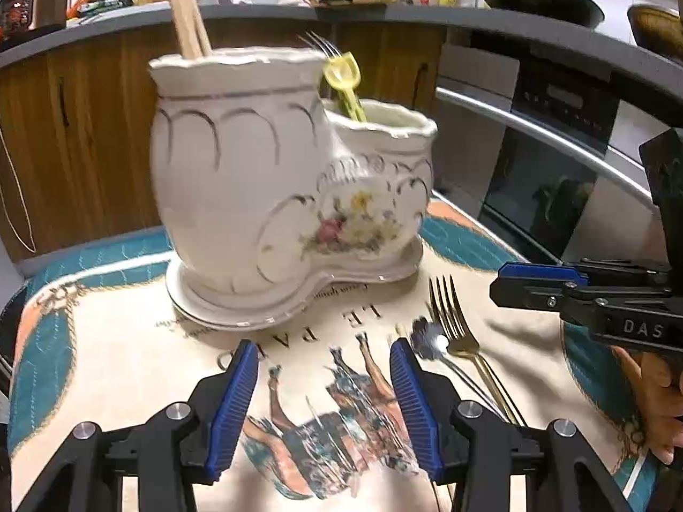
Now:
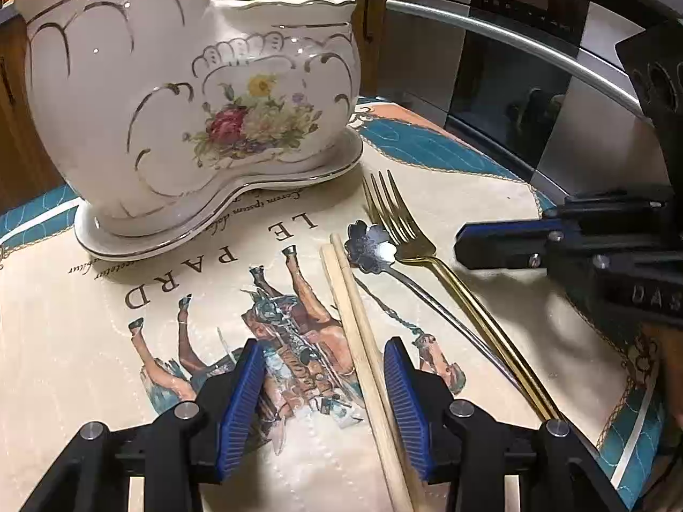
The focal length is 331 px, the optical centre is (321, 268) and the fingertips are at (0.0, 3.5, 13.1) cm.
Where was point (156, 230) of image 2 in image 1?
[251, 305]
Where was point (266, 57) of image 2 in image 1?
[369, 177]
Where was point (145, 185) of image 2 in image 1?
[259, 271]
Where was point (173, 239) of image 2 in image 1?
[273, 317]
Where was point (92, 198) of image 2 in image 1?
[202, 271]
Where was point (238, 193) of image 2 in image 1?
[324, 283]
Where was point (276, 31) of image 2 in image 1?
[378, 155]
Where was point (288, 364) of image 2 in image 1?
[363, 429]
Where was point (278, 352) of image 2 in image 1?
[355, 418]
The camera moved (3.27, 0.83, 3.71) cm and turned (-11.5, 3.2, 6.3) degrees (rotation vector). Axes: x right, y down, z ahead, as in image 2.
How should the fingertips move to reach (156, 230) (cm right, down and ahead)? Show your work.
Match in image 1: (251, 305)
Lens distortion: too large to triangulate
Depth ≈ 14.6 cm
Right of the camera ≈ -8.0 cm
Down from the camera ≈ -1.9 cm
Offset = (right, down, depth) - fingertips = (-8.0, -1.9, 14.6) - (0.0, 3.5, 13.1) = (-8.0, -5.4, 1.5) cm
Between the fingers? no
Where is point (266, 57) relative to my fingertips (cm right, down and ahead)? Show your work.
Match in image 1: (369, 177)
Lens distortion: too large to triangulate
Depth ≈ 12.2 cm
Right of the camera ≈ -2.4 cm
Down from the camera ≈ -9.2 cm
Offset = (right, down, depth) - fingertips = (-2.4, -9.2, 12.2) - (0.0, 3.5, 13.1) = (-2.4, -12.7, -0.9) cm
Between the fingers? no
